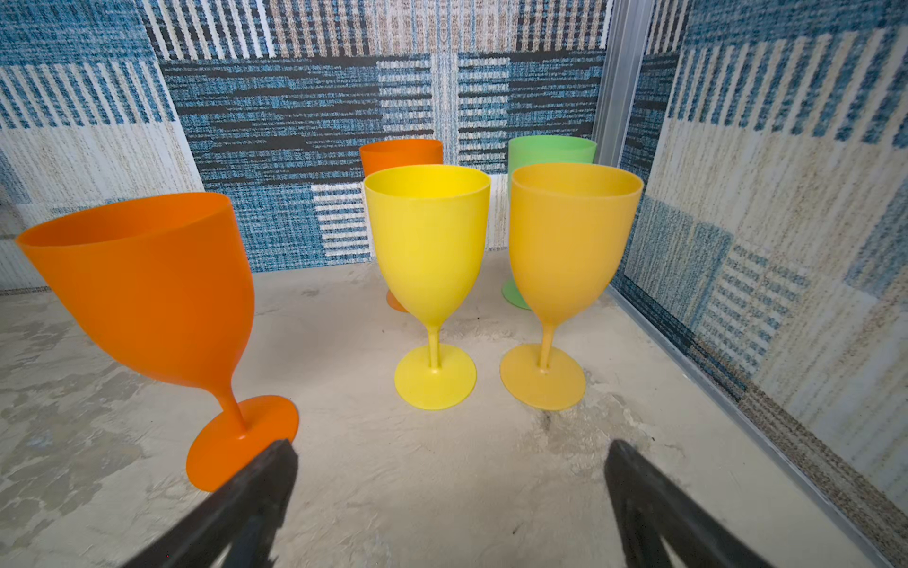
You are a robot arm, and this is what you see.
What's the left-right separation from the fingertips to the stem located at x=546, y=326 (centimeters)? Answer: 8.1 centimeters to the right
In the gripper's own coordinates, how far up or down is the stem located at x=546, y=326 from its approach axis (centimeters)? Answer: 5.8 centimeters down
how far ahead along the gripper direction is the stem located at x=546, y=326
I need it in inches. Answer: Roughly 5.9 inches
